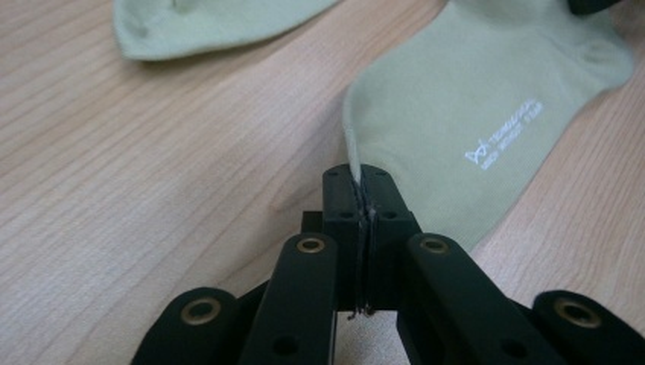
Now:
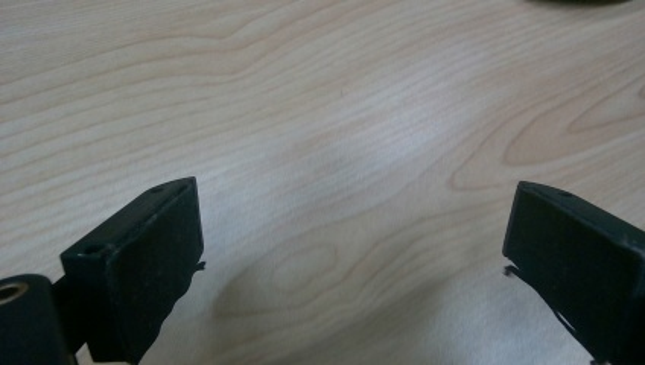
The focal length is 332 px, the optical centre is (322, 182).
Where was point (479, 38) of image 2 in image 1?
[26, 184]
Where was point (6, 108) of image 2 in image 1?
out of view
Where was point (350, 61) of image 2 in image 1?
out of view
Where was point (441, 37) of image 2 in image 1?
out of view
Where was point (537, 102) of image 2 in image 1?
[104, 289]
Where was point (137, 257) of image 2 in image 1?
on the gripper
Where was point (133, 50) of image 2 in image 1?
out of view
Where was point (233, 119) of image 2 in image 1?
out of view
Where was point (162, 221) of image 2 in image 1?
on the gripper
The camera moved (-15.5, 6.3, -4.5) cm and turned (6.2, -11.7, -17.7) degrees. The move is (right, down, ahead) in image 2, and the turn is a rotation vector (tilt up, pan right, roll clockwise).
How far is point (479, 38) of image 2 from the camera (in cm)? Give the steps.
Same point in image 1: (26, 184)
Lens distortion: small
Without the rotation = (26, 184) rotated by (-6.2, 11.7, 17.7) degrees = (137, 149)
Shift in x = 137 - 479 = -342 px
Pixels from centre = 137 - 322 = -185 px
Depth = (focal length * move right - pixels from centre * move ahead) / shift = (332 * (-15.5) - (-185) * (-4.5)) / (-342) = (-5146 - 832.5) / (-342) = -5978.5 / (-342) = 17.5 cm
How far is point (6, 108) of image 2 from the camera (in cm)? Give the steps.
Same point in image 1: out of view, so can't triangulate
Estimated depth: about 13.8 cm
